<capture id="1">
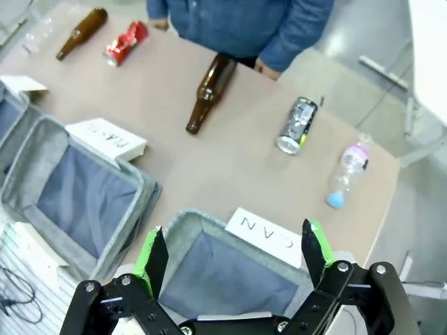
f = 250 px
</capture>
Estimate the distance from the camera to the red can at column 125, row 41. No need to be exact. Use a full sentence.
Measured from the camera, the red can at column 125, row 41 is 21 inches away.
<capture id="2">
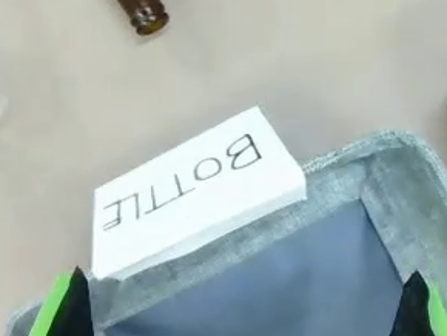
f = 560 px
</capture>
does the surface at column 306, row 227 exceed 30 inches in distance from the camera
No
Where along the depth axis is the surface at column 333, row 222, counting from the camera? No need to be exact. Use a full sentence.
The range from the camera to the surface at column 333, row 222 is 16 inches.
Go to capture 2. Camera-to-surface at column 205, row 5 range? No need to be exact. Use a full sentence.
By my estimate, the surface at column 205, row 5 is 16 inches from the camera.
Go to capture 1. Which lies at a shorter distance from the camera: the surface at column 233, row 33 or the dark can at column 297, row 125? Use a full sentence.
The surface at column 233, row 33 and the dark can at column 297, row 125 differ in depth, and the closer of them is the dark can at column 297, row 125.
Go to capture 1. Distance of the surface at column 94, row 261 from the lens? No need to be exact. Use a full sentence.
The surface at column 94, row 261 is at a depth of 17 inches.
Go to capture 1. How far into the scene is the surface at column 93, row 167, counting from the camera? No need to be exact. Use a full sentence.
The camera's distance to the surface at column 93, row 167 comes out to 19 inches.
